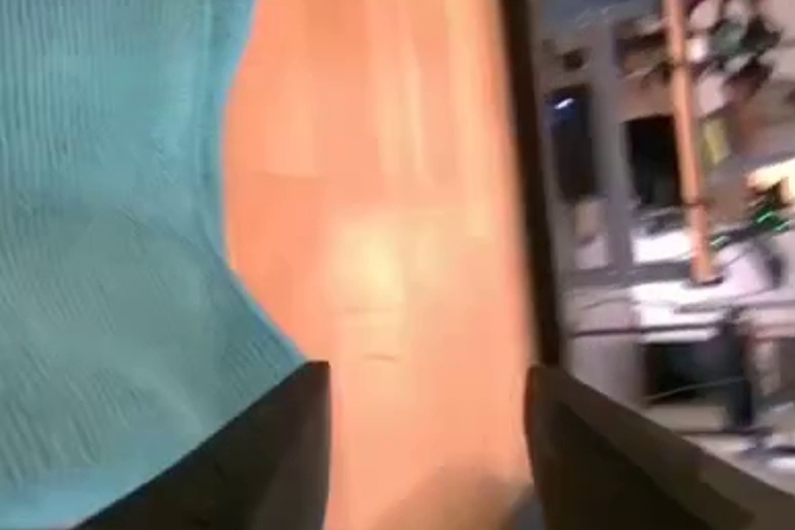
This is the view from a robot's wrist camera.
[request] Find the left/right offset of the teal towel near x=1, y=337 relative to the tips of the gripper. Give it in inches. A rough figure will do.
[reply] 3 left
